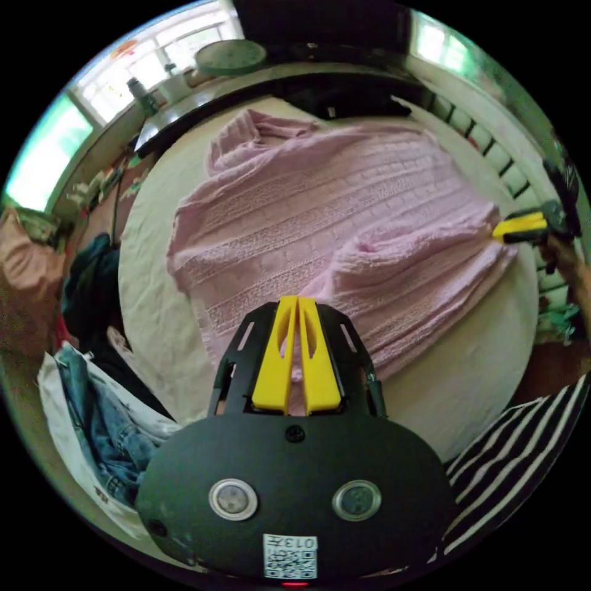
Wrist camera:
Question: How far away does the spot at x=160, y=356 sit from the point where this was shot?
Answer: 7.5 inches

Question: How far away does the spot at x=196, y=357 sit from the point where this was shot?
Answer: 7.4 inches

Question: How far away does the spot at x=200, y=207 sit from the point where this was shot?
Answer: 7.4 inches

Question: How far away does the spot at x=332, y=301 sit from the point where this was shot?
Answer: 6.2 inches

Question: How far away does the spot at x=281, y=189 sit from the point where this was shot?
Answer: 8.0 inches

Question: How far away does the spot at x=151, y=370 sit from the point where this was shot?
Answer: 7.4 inches

